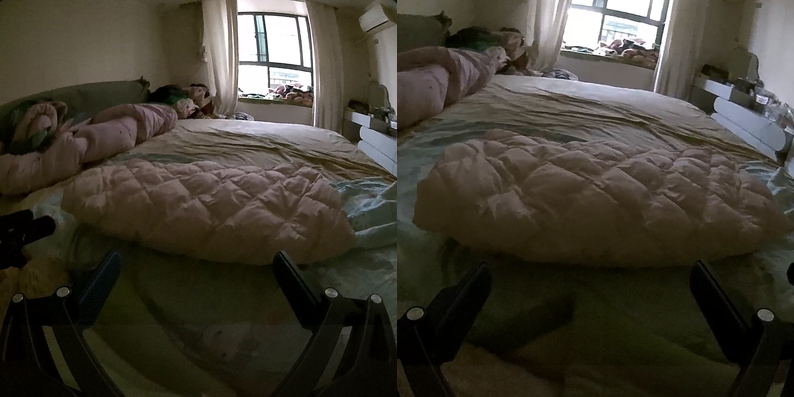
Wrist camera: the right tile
the pale pink quilted garment located at (590, 191) depth value: 29 centimeters.
the bed located at (614, 108) z distance from camera: 108 centimeters.
d(the pale pink quilted garment located at (590, 191), the bed located at (614, 108)): 89 centimeters.
greater camera distance (the spot at (685, 110), the spot at (751, 117)): The spot at (751, 117).
nearer of the spot at (673, 141) and the spot at (473, 379): The spot at (473, 379).
